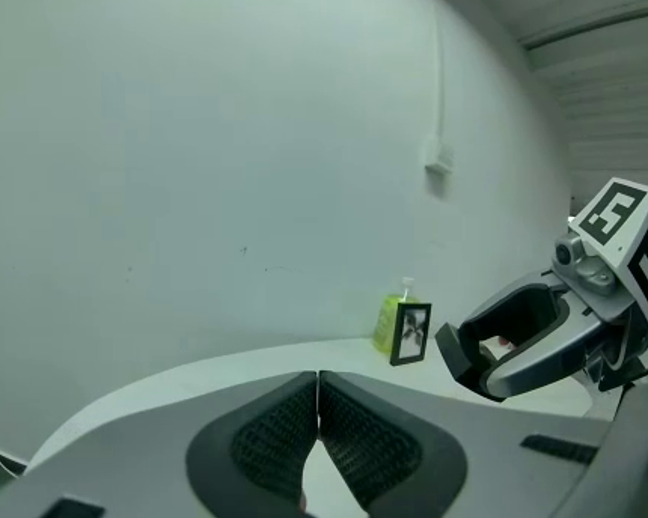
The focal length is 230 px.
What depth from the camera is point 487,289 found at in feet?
2.988

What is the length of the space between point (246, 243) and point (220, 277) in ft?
0.320

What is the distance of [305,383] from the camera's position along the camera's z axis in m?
0.096

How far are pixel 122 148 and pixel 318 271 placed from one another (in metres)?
0.538

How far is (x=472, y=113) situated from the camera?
0.742 meters

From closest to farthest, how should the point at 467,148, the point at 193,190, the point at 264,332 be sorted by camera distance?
1. the point at 193,190
2. the point at 264,332
3. the point at 467,148

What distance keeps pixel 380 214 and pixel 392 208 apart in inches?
1.86

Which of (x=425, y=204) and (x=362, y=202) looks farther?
(x=425, y=204)

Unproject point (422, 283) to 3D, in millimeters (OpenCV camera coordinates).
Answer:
(329, 82, 726)

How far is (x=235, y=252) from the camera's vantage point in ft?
1.603

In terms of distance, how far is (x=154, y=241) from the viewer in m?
0.416

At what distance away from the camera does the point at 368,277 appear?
63.5 cm

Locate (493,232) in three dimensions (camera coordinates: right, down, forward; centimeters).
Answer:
(74.7, -11.7, 87.5)

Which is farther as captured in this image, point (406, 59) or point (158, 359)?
point (406, 59)

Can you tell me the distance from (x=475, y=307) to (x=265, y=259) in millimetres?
905

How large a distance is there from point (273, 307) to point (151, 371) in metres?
0.346

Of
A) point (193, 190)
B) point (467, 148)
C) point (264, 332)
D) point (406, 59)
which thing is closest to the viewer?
point (193, 190)

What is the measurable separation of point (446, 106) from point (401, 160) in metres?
0.342

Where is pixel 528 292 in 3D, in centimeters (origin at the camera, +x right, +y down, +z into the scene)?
(19.6, 3.2, 17.7)

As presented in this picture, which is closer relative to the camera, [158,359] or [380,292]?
[158,359]

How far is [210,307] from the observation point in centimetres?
47.9

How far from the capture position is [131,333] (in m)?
0.411

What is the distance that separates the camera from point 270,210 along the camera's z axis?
0.507 m
